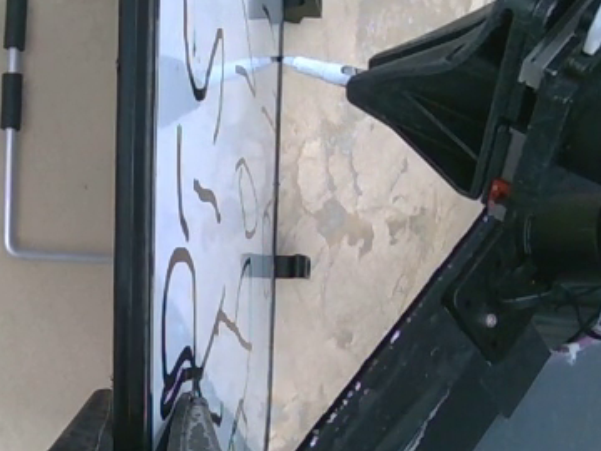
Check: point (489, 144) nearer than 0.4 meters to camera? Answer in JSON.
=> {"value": true}
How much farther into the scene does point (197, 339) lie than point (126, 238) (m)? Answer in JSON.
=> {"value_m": 0.042}
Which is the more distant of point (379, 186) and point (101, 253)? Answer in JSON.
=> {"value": "point (379, 186)"}
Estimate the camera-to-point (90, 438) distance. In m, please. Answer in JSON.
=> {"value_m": 0.106}
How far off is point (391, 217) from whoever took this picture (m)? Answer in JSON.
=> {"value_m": 0.485}
